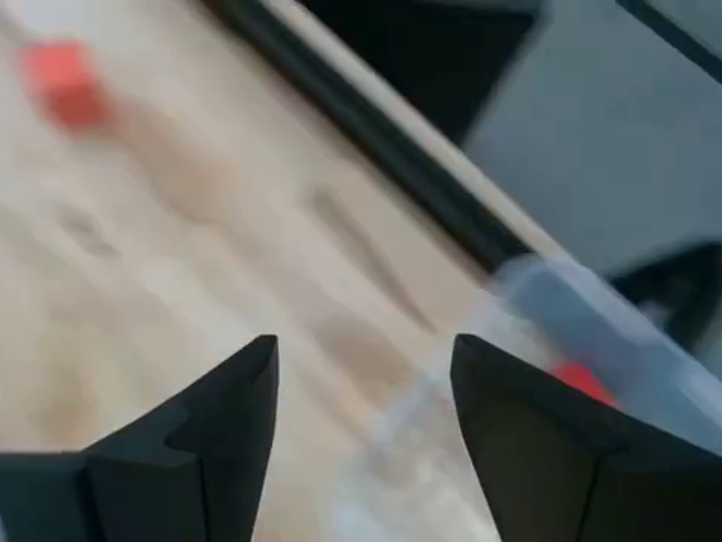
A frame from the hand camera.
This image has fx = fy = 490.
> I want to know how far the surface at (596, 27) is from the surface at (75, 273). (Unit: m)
About 1.63 m
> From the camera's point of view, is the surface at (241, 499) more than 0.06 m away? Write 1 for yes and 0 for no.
1
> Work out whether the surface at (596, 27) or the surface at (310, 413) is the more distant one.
The surface at (596, 27)
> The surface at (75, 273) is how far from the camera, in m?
About 0.25 m
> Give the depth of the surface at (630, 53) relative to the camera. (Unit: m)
About 1.45 m
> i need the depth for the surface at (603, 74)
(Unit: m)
About 1.41 m
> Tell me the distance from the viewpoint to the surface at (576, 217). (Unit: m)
About 1.25 m
